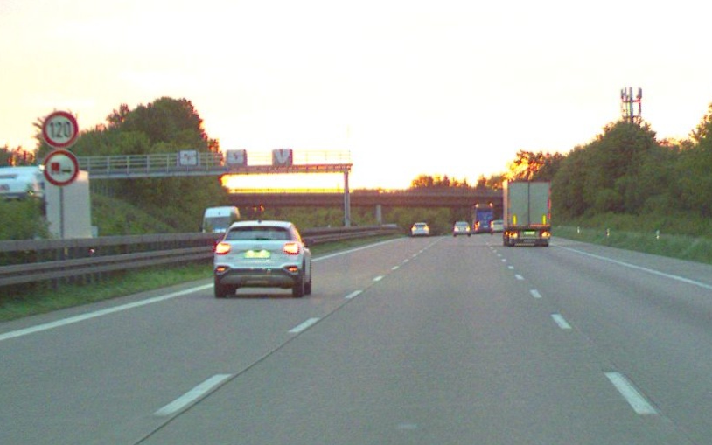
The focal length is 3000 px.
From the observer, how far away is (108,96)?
195 ft

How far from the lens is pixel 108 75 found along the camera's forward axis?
59.3 m

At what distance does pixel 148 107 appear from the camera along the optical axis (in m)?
59.3

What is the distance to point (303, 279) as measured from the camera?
56570mm

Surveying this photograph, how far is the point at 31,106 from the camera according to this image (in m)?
59.4
